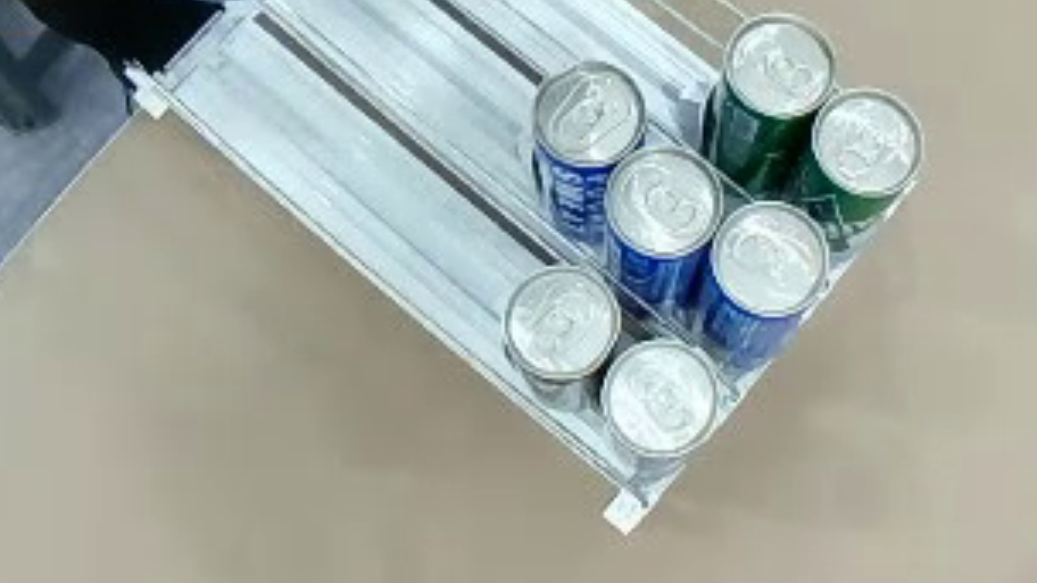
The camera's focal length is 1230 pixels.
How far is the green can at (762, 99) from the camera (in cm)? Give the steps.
Actual size ≈ 4.5 cm
Opposite edges: (722, 79), (811, 124)
Apparent size = √((811 - 722)² + (124 - 79)²) = 100 px
Depth = focal length × actual size / apparent size = 1230 × 4.5 / 100 = 55.4 cm
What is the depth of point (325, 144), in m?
0.684
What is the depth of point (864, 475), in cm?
64.5
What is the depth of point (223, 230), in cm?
67.7
